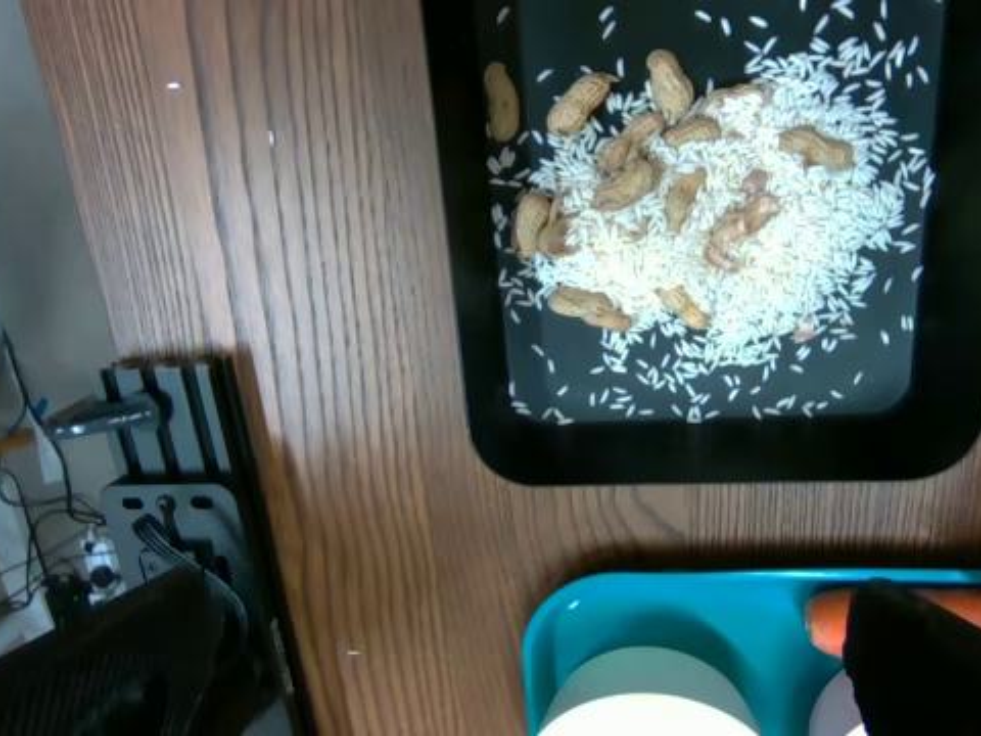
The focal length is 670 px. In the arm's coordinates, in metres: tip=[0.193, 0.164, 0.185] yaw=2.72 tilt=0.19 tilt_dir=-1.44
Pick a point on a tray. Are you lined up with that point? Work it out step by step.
Tray: at (724, 616)
Where the gripper would land: (578, 322)
Error right in the image: about 0.072 m
Error up in the image: about -0.142 m
Image right, in the arm's axes = (cos(yaw), sin(yaw)) = (cos(2.72), sin(2.72)) = (-0.912, 0.409)
Image up, in the arm's axes = (-sin(yaw), cos(yaw)) = (-0.409, -0.912)
Move = error right * image right + error up * image up = 0.072 * (-0.912, 0.409) + (-0.142) * (-0.409, -0.912) = (-0.008, 0.159) m
Goal = tip + move = (0.193, 0.164) + (-0.008, 0.159) = (0.185, 0.323) m
Length of the move = sqrt((-0.008)^2 + 0.159^2) = 0.159 m
Lined up (within 0.02 m)? 0.159 >= 0.02, so no
